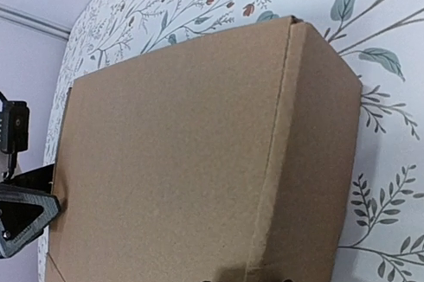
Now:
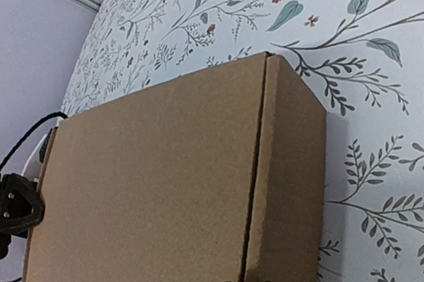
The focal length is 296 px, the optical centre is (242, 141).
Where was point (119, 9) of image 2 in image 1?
[88, 36]
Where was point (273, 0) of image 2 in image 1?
[245, 13]
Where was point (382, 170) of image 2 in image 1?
[396, 208]
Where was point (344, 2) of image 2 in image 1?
[326, 7]
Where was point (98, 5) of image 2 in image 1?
[67, 34]
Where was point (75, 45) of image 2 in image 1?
[51, 78]
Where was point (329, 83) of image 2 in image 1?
hidden
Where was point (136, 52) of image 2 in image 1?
hidden
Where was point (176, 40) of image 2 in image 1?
hidden
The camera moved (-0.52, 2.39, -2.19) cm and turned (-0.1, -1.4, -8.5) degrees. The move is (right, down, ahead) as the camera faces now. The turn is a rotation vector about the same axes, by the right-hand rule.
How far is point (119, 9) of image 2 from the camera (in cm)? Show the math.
Match in image 1: (88, 36)
Lens distortion: too large to triangulate
Depth ~ 54.1 cm
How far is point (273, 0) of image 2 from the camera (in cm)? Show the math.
Match in image 1: (245, 13)
Lens distortion: too large to triangulate
Depth ~ 22.4 cm
